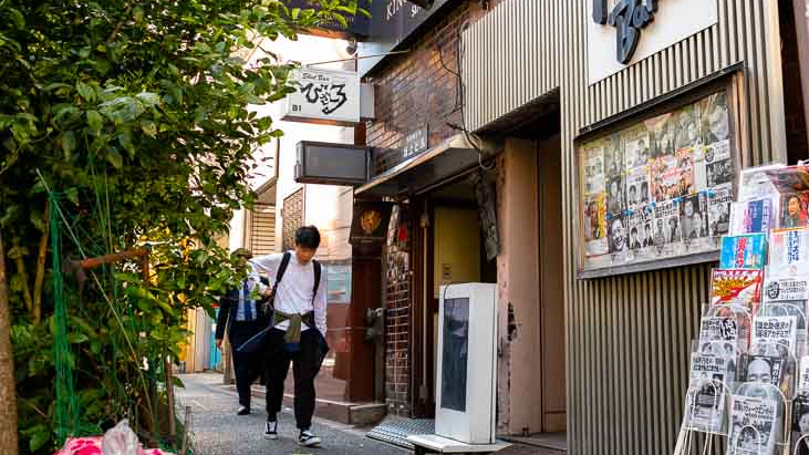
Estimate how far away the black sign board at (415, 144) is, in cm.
918.0
